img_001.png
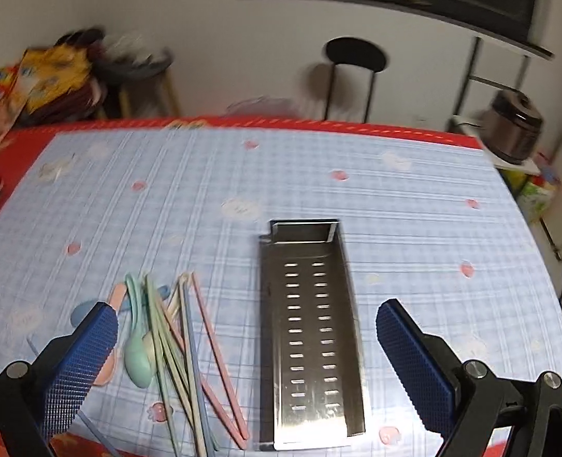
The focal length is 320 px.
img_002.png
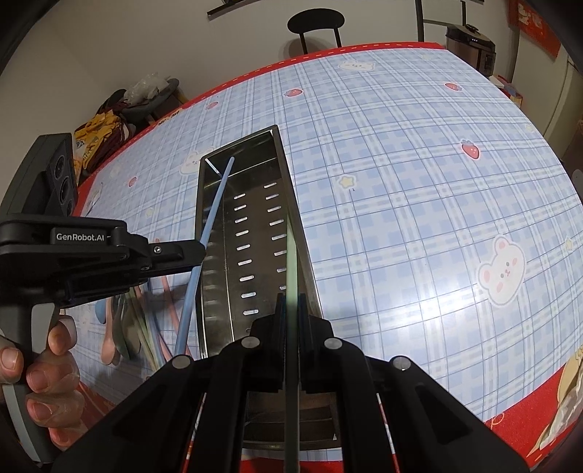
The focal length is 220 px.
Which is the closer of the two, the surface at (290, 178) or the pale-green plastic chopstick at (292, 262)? pale-green plastic chopstick at (292, 262)
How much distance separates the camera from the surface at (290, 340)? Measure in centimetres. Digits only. 10.4
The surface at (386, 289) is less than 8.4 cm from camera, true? No.
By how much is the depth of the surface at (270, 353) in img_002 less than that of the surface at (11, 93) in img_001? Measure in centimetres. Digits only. 52.9
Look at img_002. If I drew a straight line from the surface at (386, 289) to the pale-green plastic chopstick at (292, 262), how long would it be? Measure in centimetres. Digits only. 8.2
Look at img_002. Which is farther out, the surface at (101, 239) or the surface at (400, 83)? surface at (400, 83)
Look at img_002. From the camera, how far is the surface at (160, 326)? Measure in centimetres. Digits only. 21.3
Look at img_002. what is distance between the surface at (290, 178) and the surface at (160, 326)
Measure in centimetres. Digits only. 21.3
